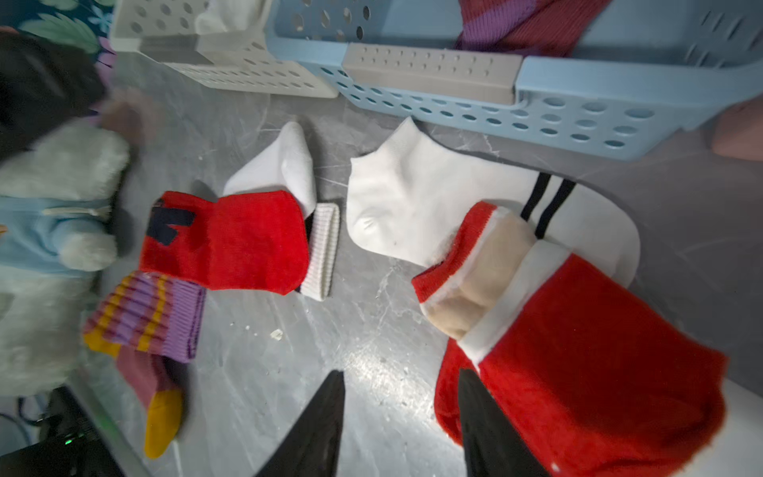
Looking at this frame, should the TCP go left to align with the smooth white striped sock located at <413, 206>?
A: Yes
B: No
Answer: B
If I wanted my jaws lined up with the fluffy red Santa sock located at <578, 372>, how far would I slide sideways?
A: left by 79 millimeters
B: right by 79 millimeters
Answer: B
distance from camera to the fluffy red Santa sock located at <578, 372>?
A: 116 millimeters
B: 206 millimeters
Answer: A
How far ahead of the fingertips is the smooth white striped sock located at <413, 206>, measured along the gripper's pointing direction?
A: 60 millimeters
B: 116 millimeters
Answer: B
